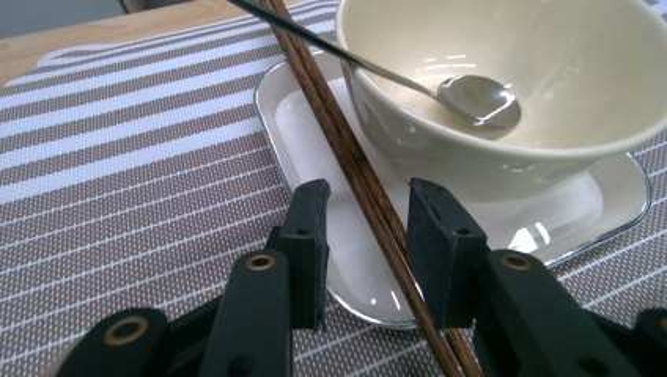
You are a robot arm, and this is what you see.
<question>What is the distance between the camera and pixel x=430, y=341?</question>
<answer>~99mm.</answer>
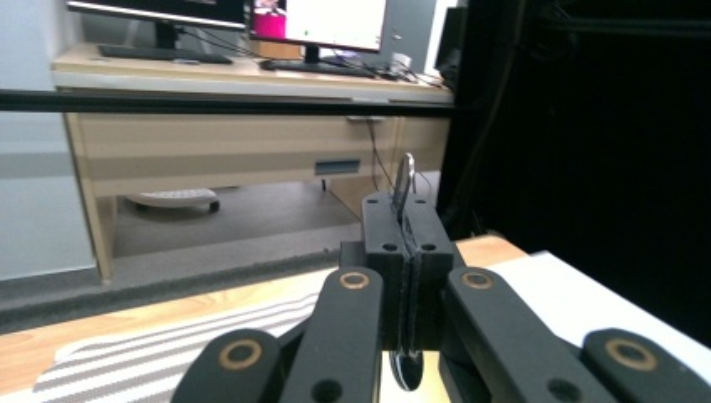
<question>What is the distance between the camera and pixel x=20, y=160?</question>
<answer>~1003mm.</answer>
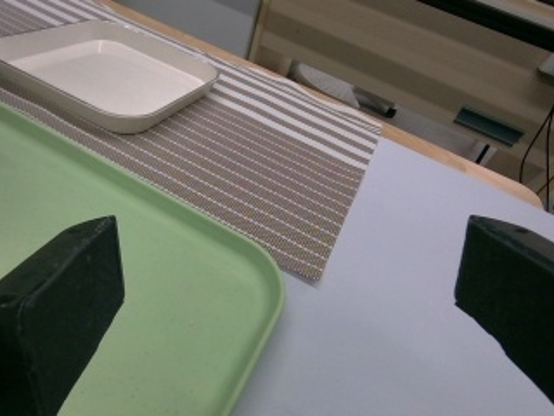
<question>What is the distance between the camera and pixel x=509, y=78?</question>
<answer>~1195mm.</answer>
